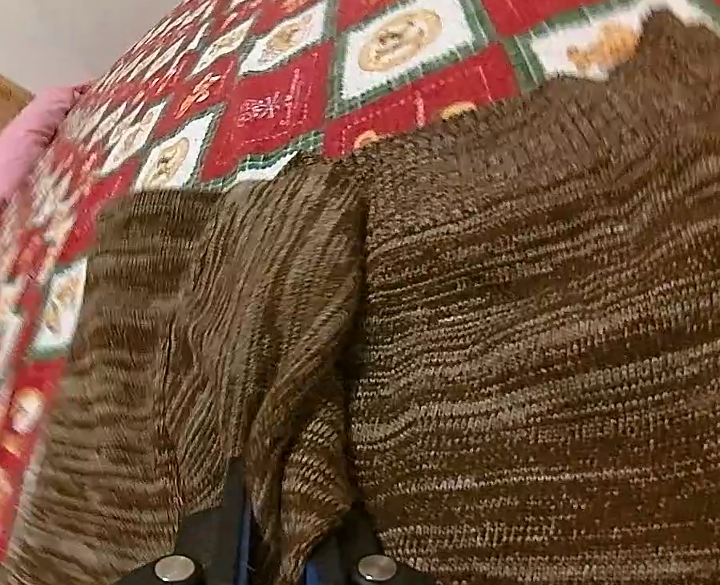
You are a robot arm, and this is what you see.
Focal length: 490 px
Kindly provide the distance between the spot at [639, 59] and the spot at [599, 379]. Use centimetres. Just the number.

10.8

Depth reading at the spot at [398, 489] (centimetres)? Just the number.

9.7

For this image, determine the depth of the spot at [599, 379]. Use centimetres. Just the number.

8.3

